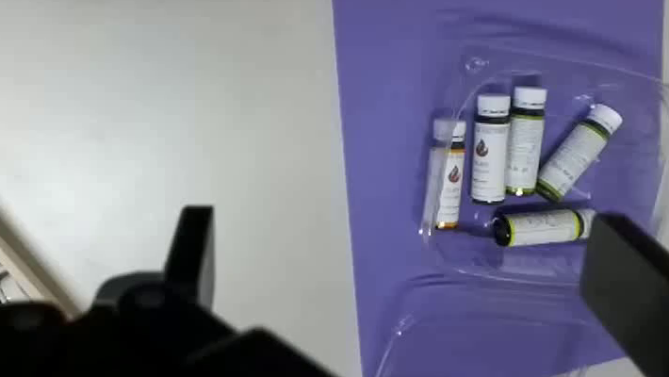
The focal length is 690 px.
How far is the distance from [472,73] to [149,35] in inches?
9.05

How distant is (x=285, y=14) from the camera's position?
451mm

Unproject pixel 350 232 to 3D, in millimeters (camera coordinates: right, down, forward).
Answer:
(11, 32, 507)

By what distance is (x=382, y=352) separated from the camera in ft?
1.774

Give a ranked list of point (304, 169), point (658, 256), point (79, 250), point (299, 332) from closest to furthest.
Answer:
point (658, 256) < point (79, 250) < point (304, 169) < point (299, 332)

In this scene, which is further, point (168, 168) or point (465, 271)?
point (465, 271)

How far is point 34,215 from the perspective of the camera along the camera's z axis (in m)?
0.433

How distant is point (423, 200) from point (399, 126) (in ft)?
0.195

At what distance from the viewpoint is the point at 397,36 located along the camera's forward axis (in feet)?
1.572

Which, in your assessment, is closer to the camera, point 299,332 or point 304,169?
point 304,169

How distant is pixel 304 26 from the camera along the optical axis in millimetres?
457

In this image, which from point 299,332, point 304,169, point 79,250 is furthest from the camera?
point 299,332

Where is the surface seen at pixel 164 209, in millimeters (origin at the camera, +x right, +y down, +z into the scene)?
(-115, 14, 459)

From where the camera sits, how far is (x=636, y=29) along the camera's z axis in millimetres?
537

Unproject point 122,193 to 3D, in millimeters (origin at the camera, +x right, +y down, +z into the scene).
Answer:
(-140, 4, 448)

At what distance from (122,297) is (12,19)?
348mm

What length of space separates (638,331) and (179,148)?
0.352 m

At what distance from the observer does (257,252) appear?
489 mm

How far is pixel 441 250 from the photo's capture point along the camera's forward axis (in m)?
0.532

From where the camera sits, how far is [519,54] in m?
0.512

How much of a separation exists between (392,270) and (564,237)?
0.425 ft

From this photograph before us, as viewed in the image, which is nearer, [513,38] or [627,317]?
[627,317]

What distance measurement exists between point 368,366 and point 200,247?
1.402ft
